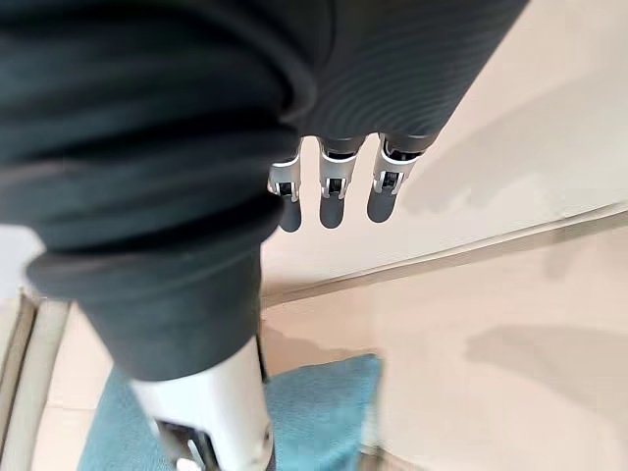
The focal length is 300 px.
which nearer the point at (97, 95) or the point at (196, 427) ... the point at (97, 95)
which nearer the point at (73, 59) or the point at (364, 418) ... the point at (73, 59)
which nearer the point at (542, 75) or the point at (120, 152) ... the point at (120, 152)
the point at (497, 94) z-depth ... 161 mm
